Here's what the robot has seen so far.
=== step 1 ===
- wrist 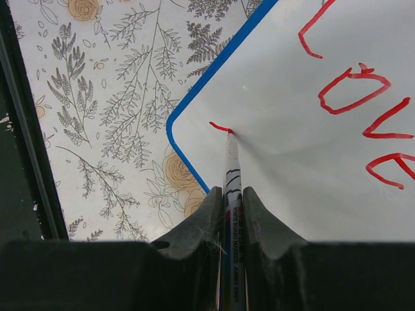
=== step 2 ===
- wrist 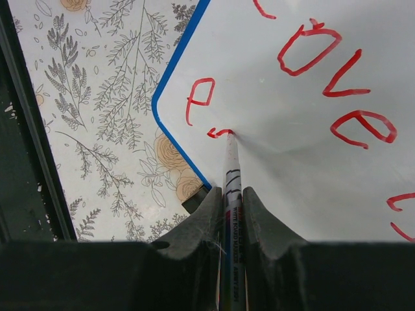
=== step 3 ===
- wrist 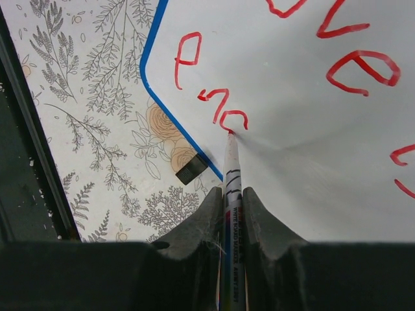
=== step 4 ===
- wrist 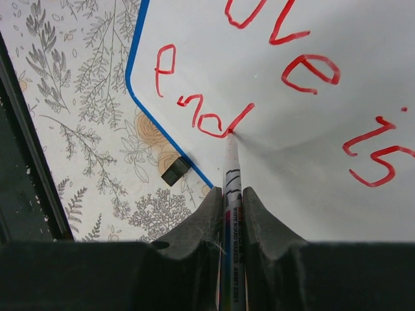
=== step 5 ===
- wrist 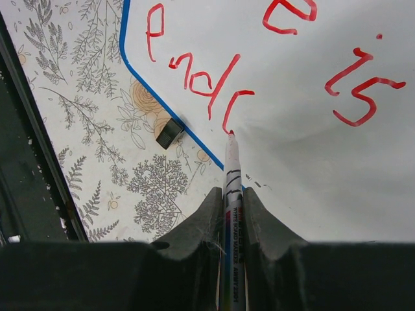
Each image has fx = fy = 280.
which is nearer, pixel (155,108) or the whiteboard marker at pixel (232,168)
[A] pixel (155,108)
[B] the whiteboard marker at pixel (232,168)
B
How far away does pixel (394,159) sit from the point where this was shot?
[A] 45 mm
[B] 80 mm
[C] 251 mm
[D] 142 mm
D
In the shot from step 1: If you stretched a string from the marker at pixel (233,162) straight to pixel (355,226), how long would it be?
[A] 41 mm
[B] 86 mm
B
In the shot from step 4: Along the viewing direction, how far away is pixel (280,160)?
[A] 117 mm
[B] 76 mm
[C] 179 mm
C
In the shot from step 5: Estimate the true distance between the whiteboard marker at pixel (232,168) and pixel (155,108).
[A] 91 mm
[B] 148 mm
B
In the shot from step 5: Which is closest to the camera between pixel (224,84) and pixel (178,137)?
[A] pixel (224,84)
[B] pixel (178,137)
A
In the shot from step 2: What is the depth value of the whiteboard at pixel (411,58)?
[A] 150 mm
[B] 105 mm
B
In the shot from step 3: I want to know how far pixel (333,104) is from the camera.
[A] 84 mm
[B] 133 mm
B
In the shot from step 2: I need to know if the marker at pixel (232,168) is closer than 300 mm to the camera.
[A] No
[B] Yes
B
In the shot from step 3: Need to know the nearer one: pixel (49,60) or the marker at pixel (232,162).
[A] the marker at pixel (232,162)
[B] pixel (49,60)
A
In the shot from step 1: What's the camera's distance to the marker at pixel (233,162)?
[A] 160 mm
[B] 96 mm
A
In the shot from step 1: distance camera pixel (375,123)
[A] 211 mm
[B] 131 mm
B
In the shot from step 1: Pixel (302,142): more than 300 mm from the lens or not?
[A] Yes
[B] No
B
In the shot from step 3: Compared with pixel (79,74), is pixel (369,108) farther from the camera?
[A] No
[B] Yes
A
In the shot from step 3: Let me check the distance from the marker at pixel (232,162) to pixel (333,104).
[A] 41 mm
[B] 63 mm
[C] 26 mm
B
